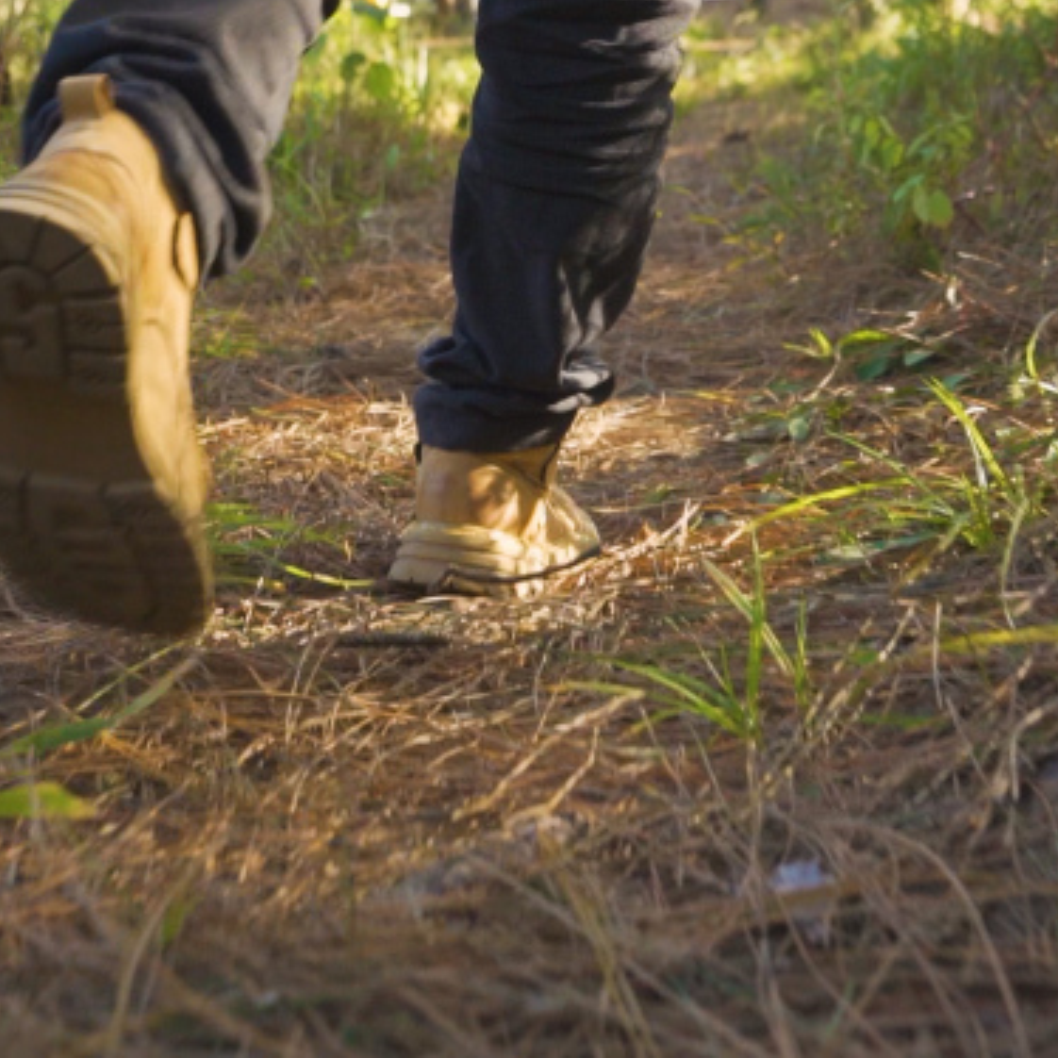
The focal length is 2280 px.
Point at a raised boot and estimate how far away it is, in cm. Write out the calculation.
Pixel: (80, 371)
Opposite edges: (63, 83), (108, 620)
Size in pixels = √((108 - 63)² + (620 - 83)²) = 539 px
Physical size ≈ 29.8 cm
Depth = focal length · physical size / size in pixels = 2280 · 29.8 / 539 = 126.1 cm
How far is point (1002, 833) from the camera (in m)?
1.177
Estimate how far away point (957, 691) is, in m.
1.322
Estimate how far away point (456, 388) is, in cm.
167.3
